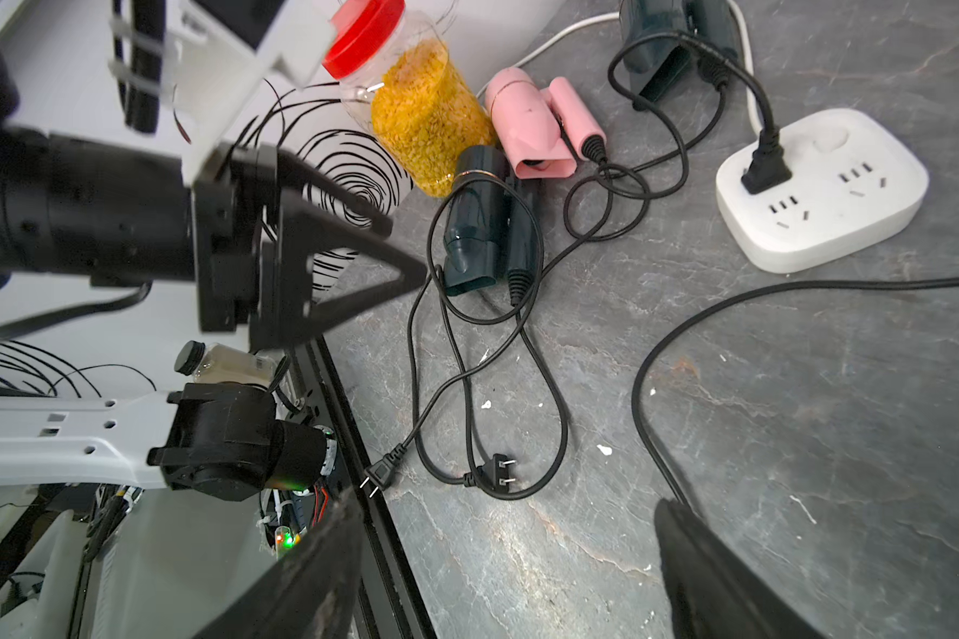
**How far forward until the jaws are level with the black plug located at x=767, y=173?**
20.6 centimetres

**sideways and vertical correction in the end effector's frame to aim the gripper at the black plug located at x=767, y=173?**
right: 17.8 centimetres / up: 5.6 centimetres

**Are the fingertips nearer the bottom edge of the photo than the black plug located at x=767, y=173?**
yes

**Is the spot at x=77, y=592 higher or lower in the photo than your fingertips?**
lower

